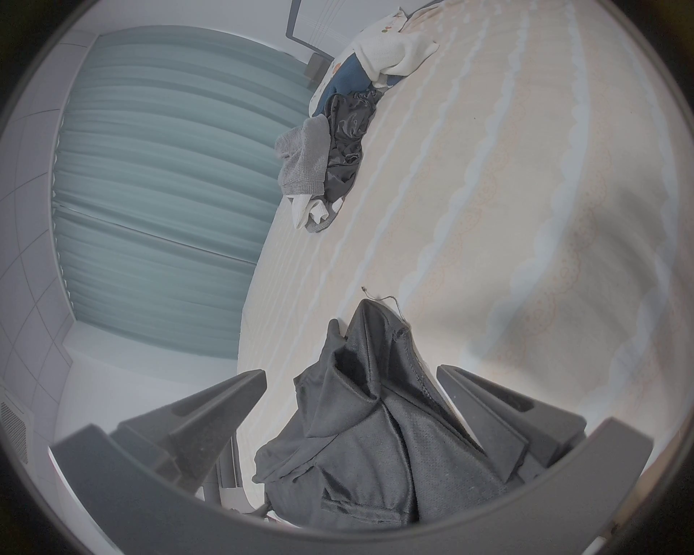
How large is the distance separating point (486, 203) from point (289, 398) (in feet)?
1.355

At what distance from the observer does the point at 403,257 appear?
0.178 metres

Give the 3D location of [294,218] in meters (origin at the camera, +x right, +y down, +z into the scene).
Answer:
(-0.107, -0.120, 0.361)

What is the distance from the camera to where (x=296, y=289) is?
1.355 feet

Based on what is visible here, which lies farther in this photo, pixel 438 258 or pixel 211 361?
pixel 211 361

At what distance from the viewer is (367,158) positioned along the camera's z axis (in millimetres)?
290

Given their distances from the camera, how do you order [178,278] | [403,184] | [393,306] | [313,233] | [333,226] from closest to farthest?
[393,306] < [403,184] < [333,226] < [313,233] < [178,278]

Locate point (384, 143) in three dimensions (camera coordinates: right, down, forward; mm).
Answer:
(59, -212, 257)

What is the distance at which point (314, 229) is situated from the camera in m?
0.363

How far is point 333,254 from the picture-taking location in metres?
0.301

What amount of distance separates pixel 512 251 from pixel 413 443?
149 mm

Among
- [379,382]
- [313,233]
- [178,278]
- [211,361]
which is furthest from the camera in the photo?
[211,361]

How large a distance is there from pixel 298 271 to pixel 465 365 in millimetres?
385

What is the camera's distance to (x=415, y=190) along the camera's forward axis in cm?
18.2

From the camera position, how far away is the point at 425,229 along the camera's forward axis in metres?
0.162

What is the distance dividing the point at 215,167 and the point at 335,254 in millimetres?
1496

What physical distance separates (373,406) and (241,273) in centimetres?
184.2

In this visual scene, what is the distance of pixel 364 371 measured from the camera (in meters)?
0.150

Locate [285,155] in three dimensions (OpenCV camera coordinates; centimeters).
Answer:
(-12.2, -24.0, 31.9)

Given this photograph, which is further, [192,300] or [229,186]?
[192,300]

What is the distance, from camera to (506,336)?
88mm

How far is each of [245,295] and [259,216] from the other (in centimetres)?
84.5

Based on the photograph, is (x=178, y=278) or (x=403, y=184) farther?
(x=178, y=278)
